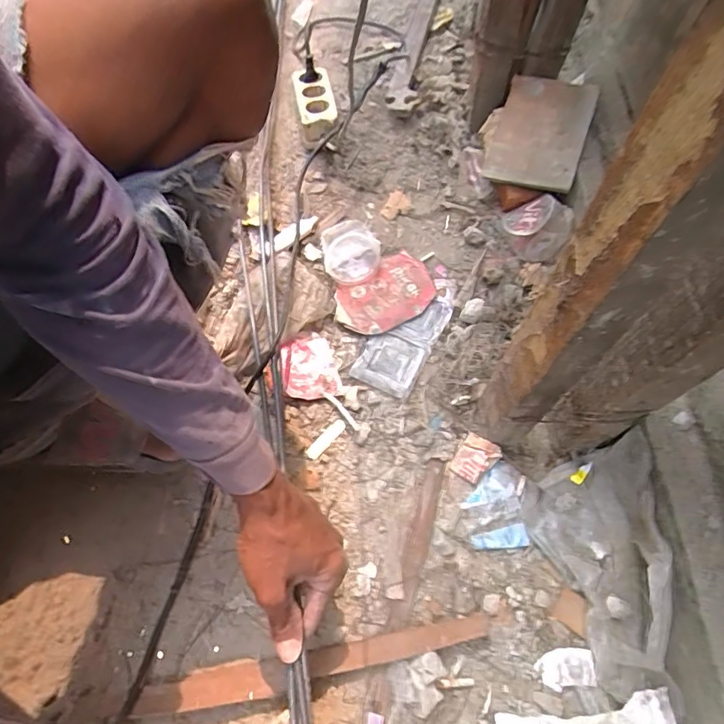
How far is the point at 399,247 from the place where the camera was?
2.384 ft

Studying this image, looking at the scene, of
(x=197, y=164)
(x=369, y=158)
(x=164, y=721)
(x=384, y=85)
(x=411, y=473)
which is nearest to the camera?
(x=197, y=164)

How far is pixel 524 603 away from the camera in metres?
0.547

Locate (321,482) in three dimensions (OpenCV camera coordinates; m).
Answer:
(-0.047, 0.140, 0.584)

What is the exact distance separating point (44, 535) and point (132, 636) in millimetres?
132

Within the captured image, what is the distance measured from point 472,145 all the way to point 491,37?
0.143 m

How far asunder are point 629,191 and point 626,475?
0.367 meters

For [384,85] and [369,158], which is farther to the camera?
[384,85]

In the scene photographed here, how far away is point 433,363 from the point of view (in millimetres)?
653

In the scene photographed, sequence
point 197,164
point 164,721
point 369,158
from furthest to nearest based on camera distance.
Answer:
point 369,158 > point 164,721 > point 197,164

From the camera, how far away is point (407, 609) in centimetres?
53.3

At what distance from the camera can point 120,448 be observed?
51.7 cm

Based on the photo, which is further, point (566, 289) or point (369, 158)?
point (369, 158)

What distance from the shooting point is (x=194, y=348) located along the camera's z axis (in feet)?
1.142

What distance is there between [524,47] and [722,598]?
703mm

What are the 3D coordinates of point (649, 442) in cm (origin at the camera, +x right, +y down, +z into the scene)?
(30.1, 8.4, 52.9)

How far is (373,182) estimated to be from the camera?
77.1cm

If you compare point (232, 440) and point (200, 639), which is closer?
point (232, 440)

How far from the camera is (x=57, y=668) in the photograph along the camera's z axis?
1.492ft

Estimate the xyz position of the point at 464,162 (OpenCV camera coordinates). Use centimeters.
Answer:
(15.9, -30.7, 78.0)

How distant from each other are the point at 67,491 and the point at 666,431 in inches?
24.64

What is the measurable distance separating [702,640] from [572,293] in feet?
1.157

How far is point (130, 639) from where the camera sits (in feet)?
1.643
